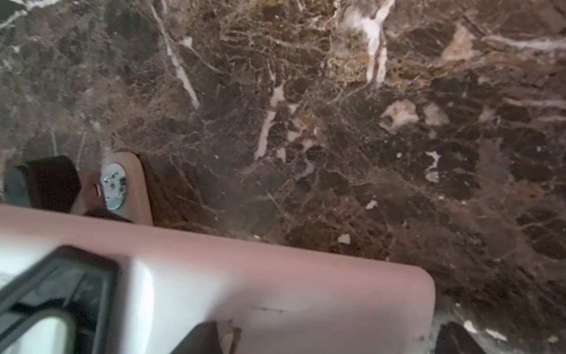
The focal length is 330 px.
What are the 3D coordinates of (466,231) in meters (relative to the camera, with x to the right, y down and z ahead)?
(0.074, 0.021, 0.126)

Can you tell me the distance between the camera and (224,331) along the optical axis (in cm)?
10.3

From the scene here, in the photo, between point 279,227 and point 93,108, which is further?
point 93,108

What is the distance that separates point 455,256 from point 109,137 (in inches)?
9.30

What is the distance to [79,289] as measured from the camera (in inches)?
3.53

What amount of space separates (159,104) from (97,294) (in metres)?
0.156

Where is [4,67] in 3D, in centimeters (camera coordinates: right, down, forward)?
(-26.1, -10.0, 34.2)

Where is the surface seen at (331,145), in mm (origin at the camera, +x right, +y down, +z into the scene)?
(25, -15, 158)

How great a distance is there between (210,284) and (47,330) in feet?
0.129

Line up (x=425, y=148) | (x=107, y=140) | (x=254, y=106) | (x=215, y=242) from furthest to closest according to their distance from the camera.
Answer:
(x=107, y=140) → (x=254, y=106) → (x=425, y=148) → (x=215, y=242)

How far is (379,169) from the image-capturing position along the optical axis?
14.5cm

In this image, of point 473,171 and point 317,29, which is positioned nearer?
point 473,171

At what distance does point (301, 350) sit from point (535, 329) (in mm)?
86

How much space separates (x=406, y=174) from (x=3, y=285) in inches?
5.21

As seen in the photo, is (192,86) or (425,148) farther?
(192,86)

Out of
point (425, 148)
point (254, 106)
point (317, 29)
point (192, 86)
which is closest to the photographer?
point (425, 148)

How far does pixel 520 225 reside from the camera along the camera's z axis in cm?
11.5

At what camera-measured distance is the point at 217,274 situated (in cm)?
10.0

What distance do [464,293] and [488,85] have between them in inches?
3.10

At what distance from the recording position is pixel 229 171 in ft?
0.629

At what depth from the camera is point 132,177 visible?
22.6 cm

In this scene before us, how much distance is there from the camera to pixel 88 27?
0.272 metres

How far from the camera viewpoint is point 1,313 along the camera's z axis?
85mm
